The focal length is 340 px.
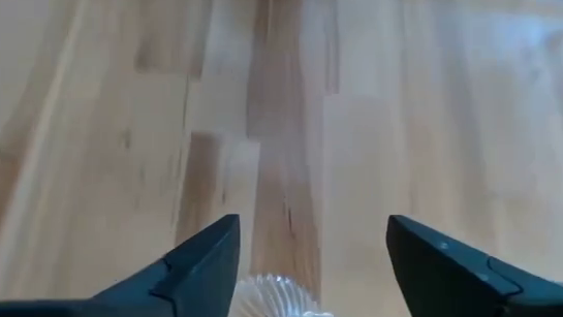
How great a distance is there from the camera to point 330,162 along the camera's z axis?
0.217m

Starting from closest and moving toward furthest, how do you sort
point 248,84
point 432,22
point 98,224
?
point 98,224 < point 248,84 < point 432,22

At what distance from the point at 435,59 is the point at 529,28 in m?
0.119

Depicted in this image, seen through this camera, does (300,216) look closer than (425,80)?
Yes

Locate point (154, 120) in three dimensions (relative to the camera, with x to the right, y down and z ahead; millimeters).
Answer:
(-76, -23, 203)

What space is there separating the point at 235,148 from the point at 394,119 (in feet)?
0.381

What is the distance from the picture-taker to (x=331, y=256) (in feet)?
0.645

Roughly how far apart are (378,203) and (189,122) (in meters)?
0.130

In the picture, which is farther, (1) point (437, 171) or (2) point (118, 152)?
(1) point (437, 171)

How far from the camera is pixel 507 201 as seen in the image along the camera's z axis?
0.235 meters

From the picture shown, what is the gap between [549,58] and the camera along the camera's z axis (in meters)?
0.297

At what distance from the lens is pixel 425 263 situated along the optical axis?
81mm

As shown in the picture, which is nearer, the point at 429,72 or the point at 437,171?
the point at 437,171

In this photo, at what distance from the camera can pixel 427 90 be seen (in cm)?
25.5

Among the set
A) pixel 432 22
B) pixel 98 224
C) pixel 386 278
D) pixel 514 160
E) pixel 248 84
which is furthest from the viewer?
pixel 432 22

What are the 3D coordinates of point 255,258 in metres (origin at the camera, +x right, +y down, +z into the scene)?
(-0.014, 0.057, 0.187)

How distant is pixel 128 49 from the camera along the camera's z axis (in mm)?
215

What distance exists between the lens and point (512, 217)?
0.232m

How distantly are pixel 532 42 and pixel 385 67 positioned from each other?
15.9cm

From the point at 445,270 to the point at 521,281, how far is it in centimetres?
1.4

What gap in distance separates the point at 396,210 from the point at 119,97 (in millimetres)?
186

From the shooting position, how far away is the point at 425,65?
10.34 inches

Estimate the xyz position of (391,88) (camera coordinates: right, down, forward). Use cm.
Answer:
(8.1, -5.2, 24.8)
